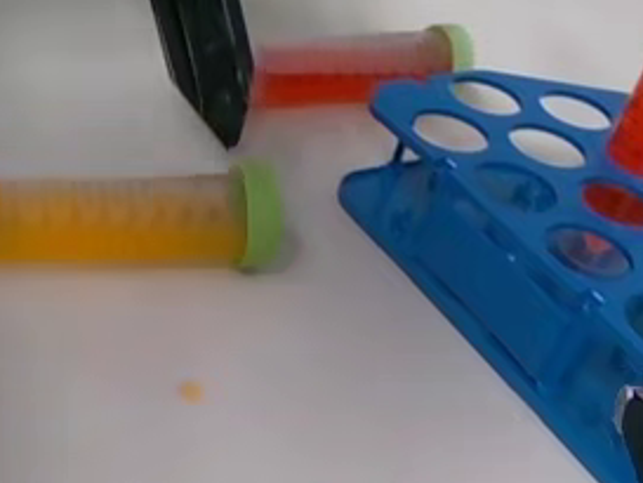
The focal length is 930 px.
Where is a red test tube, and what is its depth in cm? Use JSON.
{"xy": [347, 67], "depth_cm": 38.7}
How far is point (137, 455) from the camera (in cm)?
25.4
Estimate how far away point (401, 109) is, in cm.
32.3
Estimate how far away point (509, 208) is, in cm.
28.7
